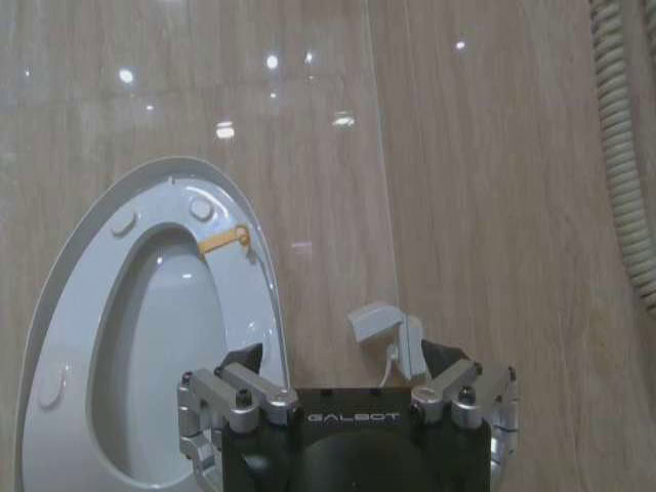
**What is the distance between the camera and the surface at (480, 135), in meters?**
It's about 0.475 m away.

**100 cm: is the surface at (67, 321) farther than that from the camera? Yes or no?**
no

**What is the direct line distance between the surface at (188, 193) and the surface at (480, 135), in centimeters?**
They're about 48.5 cm apart.

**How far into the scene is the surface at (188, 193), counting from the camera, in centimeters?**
That's 59.2 cm.

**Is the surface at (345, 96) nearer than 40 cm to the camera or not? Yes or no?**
no

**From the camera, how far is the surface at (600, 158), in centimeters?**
About 29.1 cm.

